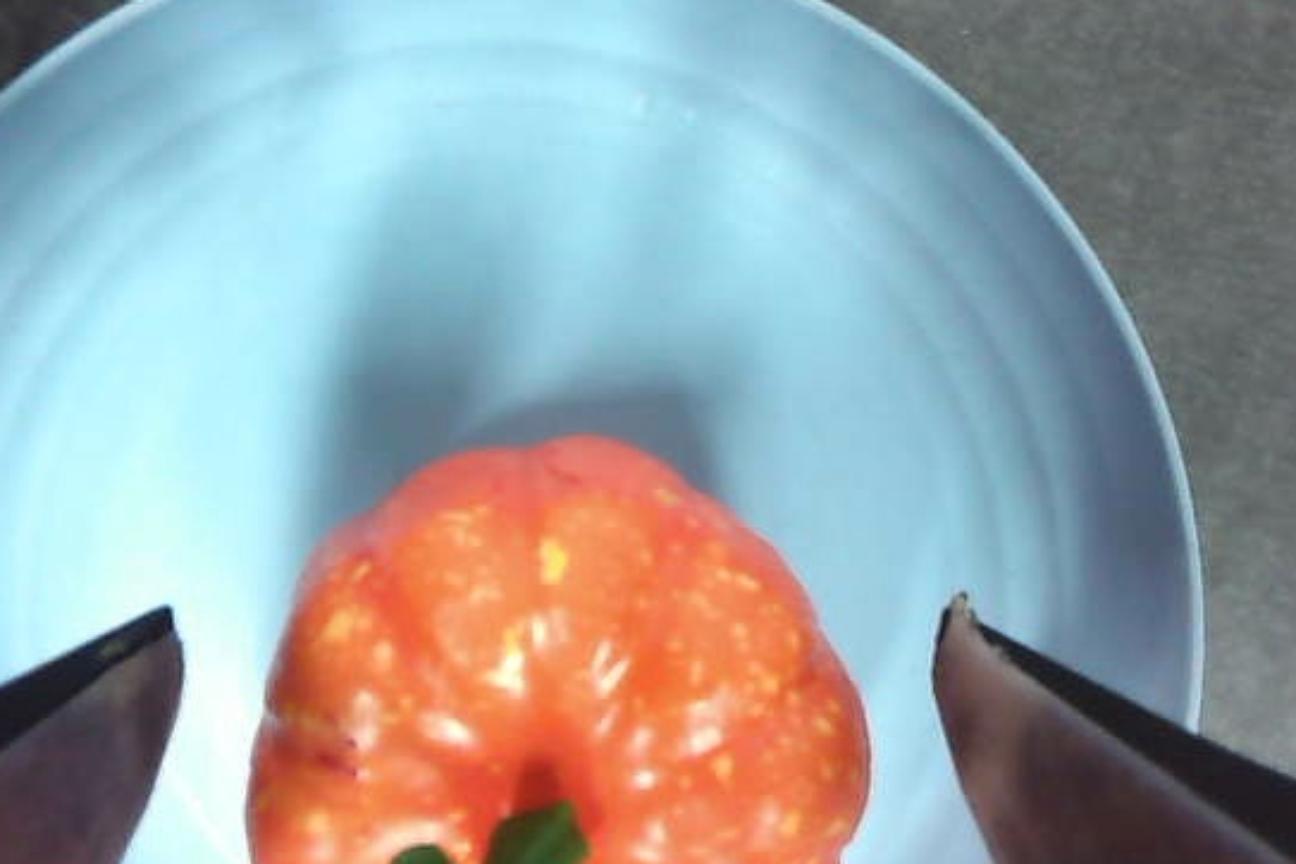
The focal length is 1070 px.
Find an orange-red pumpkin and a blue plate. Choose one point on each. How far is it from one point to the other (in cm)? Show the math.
Orange-red pumpkin: pixel (559, 719), depth ≈ 12.0 cm
Blue plate: pixel (497, 170), depth ≈ 17.2 cm
Gap across the image ≈ 7.5 cm
Depth gap = 17.2 - 12.0 = 5.2 cm
Distance = sqrt(gap across the image^2 + depth gap^2) = sqrt(7.5^2 + 5.2^2) = 9.1 cm
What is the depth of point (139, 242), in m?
0.167
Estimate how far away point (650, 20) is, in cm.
15.7
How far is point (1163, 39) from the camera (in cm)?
17.8
